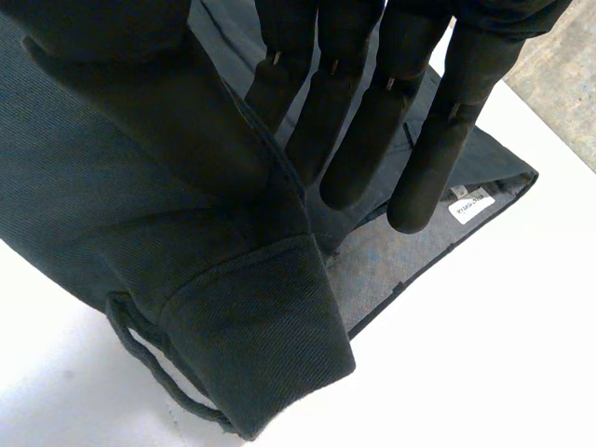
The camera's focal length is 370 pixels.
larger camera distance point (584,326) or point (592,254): point (592,254)
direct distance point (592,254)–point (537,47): 406 millimeters
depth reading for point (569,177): 492 millimeters
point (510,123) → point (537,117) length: 147 millimeters
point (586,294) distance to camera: 309 millimeters
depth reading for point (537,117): 609 millimeters
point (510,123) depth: 511 millimeters
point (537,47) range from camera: 597 millimeters
